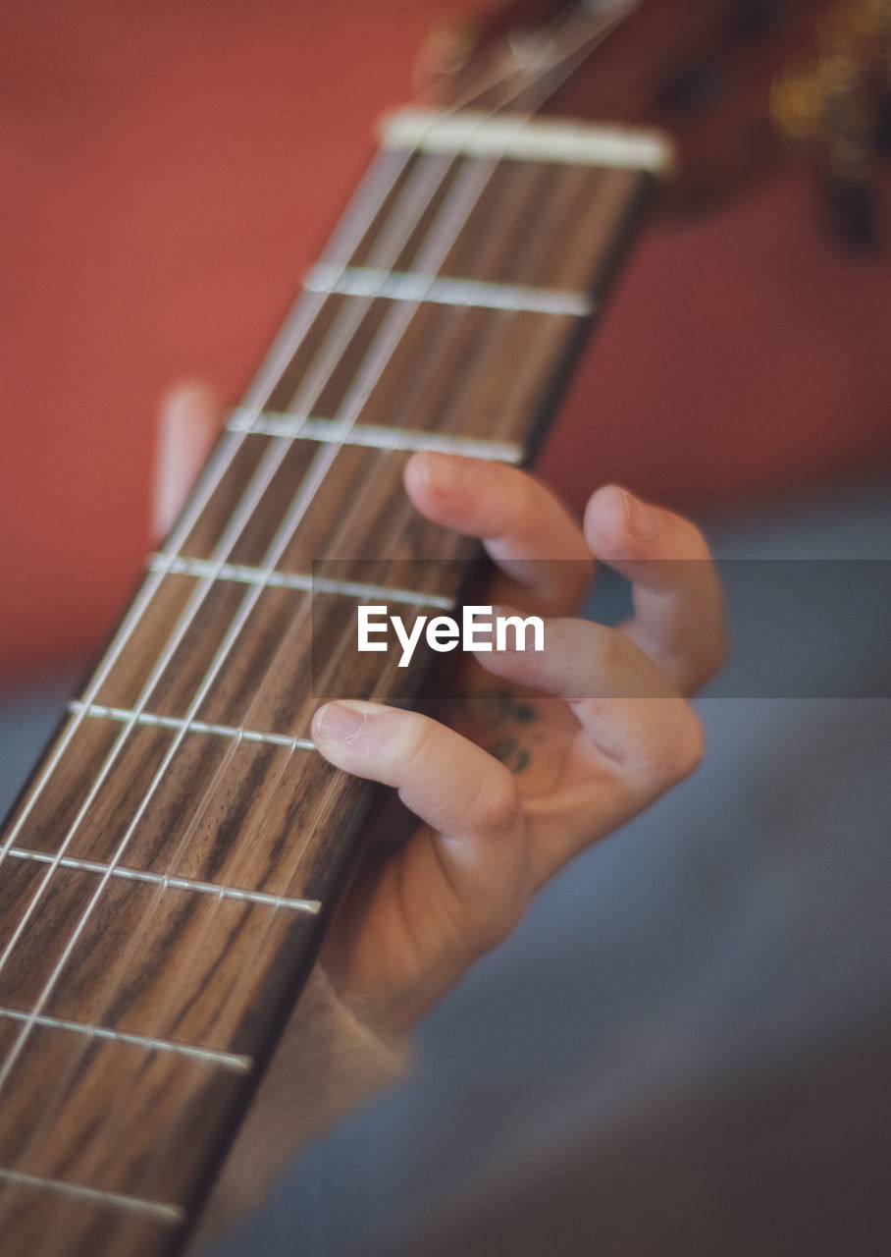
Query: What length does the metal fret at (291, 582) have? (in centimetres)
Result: 5.3
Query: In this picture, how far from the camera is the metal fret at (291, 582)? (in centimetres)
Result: 29.4
